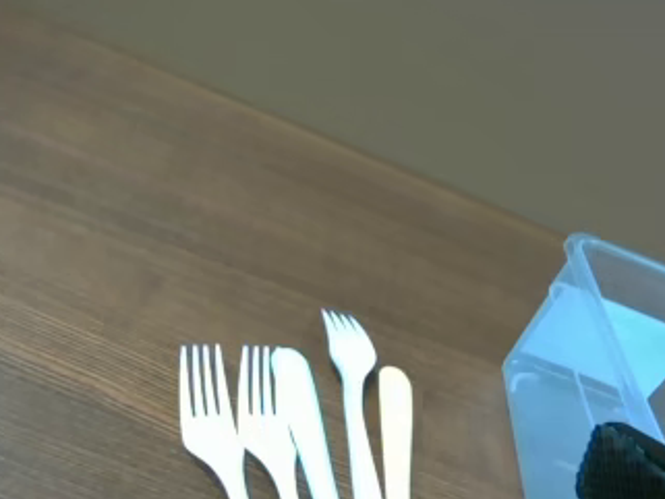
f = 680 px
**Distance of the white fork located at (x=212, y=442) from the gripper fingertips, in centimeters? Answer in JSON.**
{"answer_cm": 22.0}

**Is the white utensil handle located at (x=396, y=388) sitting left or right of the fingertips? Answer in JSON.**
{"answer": "right"}

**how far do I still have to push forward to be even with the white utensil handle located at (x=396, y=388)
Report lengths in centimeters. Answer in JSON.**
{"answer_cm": 21.9}

